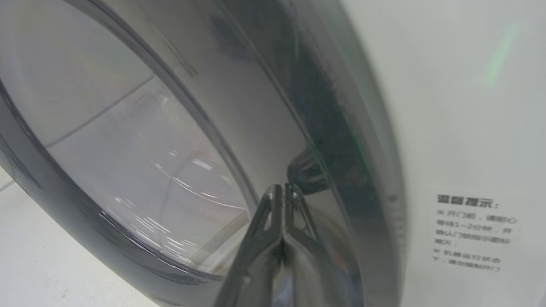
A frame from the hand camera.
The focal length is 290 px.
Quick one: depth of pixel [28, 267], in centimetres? 106.3 cm
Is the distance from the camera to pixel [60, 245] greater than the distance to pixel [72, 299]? yes
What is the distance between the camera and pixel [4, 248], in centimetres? 122.6 cm
